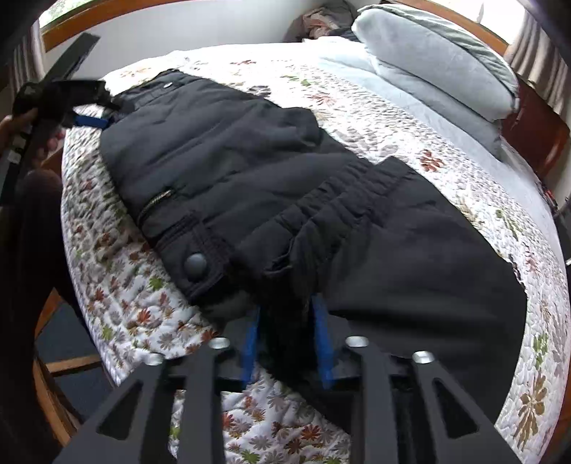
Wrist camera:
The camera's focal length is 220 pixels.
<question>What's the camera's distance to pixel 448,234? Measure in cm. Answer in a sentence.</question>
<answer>The range from the camera to pixel 448,234 is 14.9 cm.</answer>
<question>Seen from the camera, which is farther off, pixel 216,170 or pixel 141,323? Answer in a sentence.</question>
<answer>Between pixel 141,323 and pixel 216,170, the one that lies farther from the camera is pixel 216,170.</answer>
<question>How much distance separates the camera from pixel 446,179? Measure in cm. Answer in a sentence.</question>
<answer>The camera depth at pixel 446,179 is 33.6 cm.</answer>
